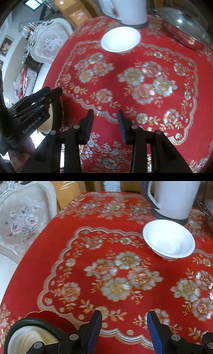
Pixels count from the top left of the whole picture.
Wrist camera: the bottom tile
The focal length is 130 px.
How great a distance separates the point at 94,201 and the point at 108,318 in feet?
1.53

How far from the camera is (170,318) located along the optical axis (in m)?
0.21

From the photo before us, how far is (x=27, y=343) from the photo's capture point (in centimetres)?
15.4

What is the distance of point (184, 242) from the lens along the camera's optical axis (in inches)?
10.78

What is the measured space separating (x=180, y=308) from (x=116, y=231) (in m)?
0.27

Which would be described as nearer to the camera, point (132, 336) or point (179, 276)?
point (132, 336)

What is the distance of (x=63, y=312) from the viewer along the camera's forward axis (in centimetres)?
24.9

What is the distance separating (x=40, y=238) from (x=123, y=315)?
38.3 cm

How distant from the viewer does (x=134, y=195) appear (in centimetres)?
48.6

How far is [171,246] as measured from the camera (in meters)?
0.29

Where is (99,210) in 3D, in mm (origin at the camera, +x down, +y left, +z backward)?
(-213, 31, -437)

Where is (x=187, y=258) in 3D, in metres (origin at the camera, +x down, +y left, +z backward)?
(-0.029, -0.209, -0.276)

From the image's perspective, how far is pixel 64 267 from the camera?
31.5 centimetres

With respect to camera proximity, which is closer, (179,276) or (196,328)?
(196,328)

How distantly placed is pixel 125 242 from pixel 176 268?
147 mm

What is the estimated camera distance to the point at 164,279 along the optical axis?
0.26 metres

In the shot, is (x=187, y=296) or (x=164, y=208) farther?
(x=164, y=208)

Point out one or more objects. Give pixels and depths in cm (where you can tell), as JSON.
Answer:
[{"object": "ornate white chair", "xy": [18, 218]}, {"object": "white electric kettle", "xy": [174, 186], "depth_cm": 25.2}, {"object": "red scalloped plate", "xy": [48, 316], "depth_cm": 20.1}, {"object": "bench", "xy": [146, 277], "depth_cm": 26.4}, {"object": "white bowl", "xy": [169, 241], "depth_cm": 29.9}]
